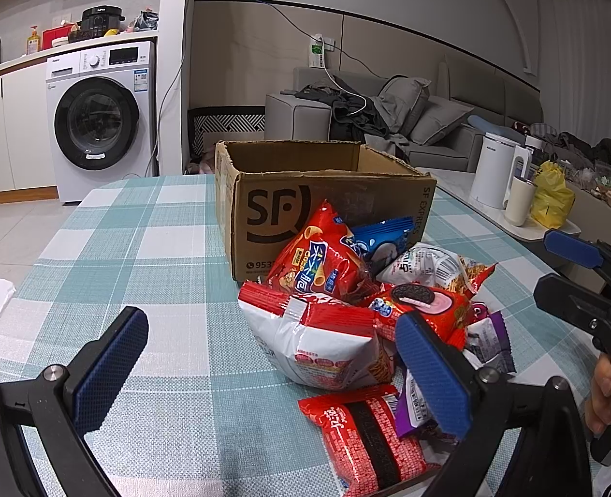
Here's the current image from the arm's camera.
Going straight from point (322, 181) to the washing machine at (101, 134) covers 205.5 cm.
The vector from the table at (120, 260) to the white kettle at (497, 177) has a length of 125.3 cm.
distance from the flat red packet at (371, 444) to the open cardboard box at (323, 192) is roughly 24.0 cm
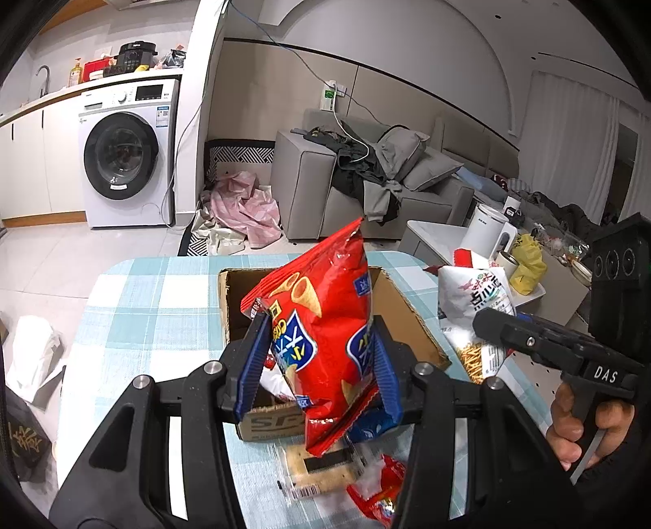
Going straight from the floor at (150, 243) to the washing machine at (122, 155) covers 75.3 cm.
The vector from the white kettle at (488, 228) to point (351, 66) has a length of 218.4 cm.
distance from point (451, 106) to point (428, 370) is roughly 357.4 cm
